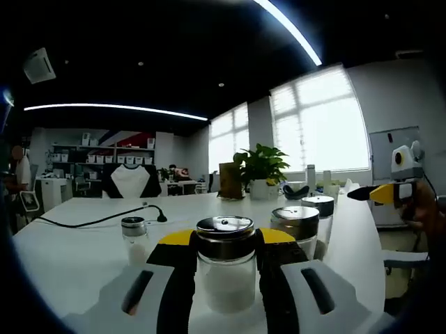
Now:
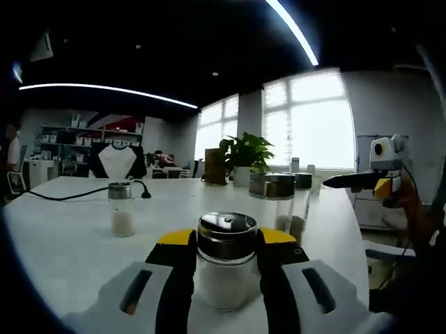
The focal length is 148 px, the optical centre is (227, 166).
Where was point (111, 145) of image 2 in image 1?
[122, 165]
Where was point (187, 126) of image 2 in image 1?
[198, 139]
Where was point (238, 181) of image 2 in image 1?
[255, 194]
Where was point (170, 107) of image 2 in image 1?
[180, 121]
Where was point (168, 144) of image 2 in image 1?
[182, 158]
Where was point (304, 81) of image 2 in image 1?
[310, 83]
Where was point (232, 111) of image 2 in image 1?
[242, 121]
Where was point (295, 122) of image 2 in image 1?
[305, 126]
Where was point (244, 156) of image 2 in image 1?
[259, 168]
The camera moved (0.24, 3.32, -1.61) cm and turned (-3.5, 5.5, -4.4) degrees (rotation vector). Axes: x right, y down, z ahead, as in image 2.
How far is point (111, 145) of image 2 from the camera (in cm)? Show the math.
Same point in image 1: (122, 165)
Lens distortion: too large to triangulate
Depth by eye ≈ 85.3 cm
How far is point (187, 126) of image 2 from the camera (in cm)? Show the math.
Same point in image 1: (198, 139)
Lens distortion: small
Corrected for the turn = (198, 139) rotated by (3.5, -5.5, 4.4) degrees = (185, 126)
Disparity in x = 185 - 187 = -2 px, too small to triangulate
Depth by eye ≈ 483.0 cm
